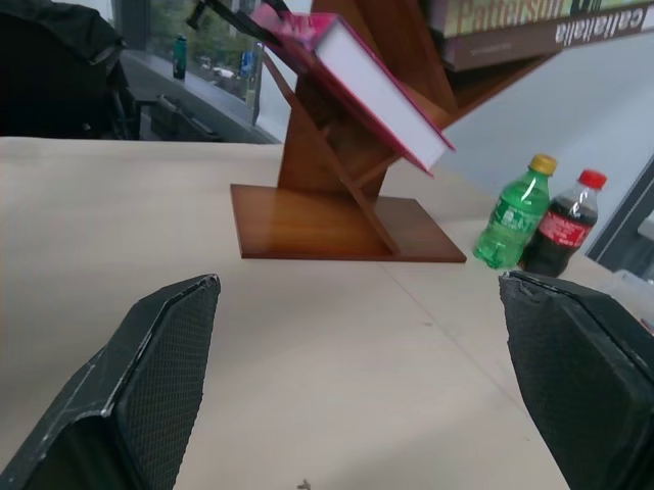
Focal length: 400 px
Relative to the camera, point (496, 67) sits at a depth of 0.41 m.
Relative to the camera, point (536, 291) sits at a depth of 0.08 m.
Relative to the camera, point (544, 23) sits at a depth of 0.36 m.
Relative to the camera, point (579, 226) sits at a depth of 0.48 m.
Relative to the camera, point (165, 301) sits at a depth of 0.08 m.
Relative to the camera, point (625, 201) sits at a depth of 0.71 m.
